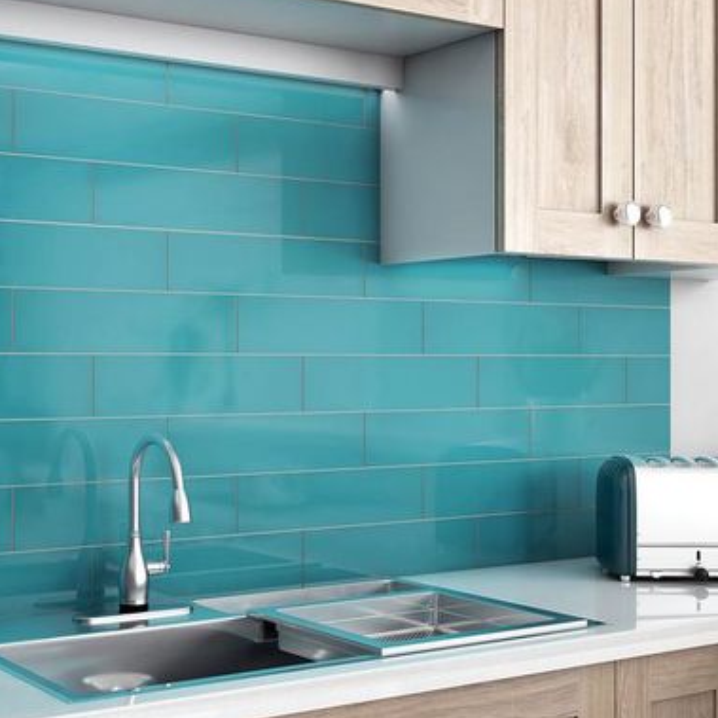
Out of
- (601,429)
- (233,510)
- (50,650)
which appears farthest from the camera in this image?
(601,429)

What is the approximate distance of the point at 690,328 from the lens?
3.10 metres

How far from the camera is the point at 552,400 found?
9.37ft

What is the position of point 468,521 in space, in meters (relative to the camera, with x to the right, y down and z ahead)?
(0.21, 0.31, 2.73)

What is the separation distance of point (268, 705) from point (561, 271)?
1.36 m

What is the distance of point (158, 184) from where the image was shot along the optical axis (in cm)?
232

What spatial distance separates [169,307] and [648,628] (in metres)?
0.93

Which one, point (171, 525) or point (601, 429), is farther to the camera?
point (601, 429)

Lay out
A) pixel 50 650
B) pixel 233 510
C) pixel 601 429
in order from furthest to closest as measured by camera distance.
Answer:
pixel 601 429 > pixel 233 510 > pixel 50 650

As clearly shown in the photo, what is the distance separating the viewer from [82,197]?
2.24 m

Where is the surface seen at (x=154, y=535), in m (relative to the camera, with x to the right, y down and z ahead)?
(-0.34, 0.29, 2.32)

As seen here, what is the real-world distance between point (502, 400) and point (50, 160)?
1.05 metres

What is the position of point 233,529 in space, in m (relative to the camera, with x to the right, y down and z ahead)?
(-0.22, 0.30, 2.42)

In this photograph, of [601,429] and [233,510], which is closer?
[233,510]

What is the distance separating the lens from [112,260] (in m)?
2.27

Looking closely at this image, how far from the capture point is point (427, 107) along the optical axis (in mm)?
2448

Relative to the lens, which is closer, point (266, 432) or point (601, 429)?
point (266, 432)

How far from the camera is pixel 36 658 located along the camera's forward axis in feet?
6.72

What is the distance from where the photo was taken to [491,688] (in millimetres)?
2003

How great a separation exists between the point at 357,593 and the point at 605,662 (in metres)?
0.52

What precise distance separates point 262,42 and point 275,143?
18 cm

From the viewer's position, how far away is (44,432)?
2208mm

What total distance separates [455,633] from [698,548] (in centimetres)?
65
